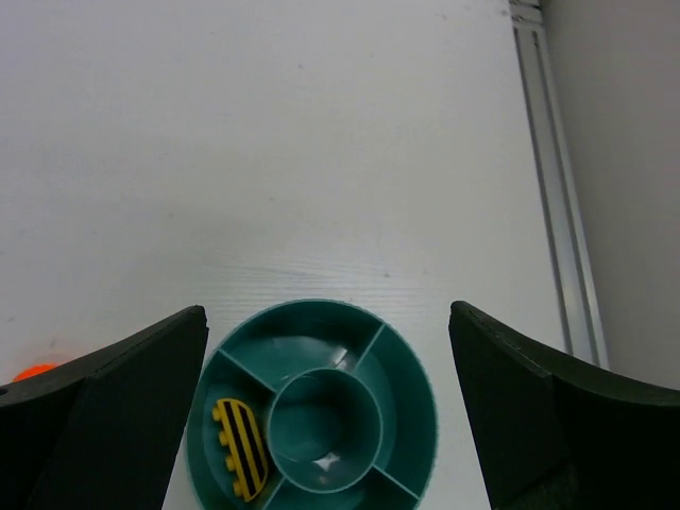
Which object has the greater depth, point (643, 198) or point (237, 452)?
Point (643, 198).
Next, the distance between point (532, 168) and point (90, 67). Report lengths in cm.
45.3cm.
In this picture, how far from the camera is point (584, 248) in cm?
46.2cm.
